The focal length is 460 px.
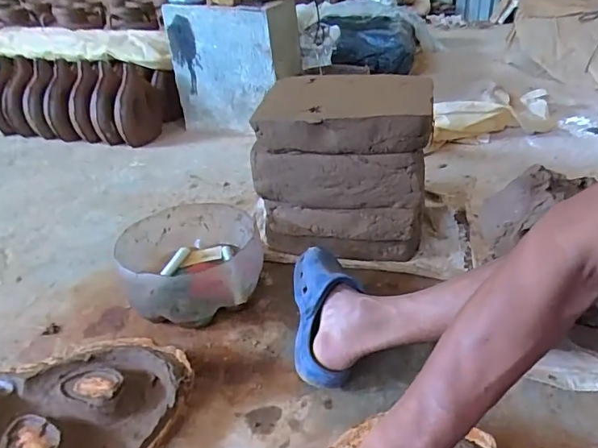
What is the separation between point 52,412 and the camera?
631 millimetres

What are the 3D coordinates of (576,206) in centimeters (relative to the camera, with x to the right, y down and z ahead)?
(21.9, -1.4, 33.9)

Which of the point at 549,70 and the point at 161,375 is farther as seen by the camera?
the point at 549,70

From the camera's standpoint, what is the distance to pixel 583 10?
6.040ft

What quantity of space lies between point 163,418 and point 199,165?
35.39 inches

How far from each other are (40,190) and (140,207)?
31.8cm

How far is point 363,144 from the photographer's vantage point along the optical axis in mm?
754

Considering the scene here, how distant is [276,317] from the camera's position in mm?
809

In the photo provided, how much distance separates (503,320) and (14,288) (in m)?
0.91

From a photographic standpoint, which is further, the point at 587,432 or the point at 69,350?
the point at 69,350

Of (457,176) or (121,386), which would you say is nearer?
(121,386)

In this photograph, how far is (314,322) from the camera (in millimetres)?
673

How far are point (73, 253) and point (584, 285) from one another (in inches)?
38.05

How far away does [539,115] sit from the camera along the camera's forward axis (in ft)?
5.08

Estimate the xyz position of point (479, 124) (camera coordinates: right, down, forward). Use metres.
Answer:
(0.566, -0.312, 1.374)

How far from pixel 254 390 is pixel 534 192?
1.772 ft

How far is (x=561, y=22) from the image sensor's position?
1.92m

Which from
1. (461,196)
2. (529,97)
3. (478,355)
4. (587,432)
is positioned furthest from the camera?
(529,97)

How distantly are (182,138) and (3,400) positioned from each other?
1.10 meters

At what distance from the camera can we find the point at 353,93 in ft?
2.80

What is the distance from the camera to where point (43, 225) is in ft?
3.65

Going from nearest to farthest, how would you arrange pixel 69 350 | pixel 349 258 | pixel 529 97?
pixel 69 350 → pixel 349 258 → pixel 529 97

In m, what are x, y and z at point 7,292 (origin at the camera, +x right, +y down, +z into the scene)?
(-0.531, 0.127, 0.922)
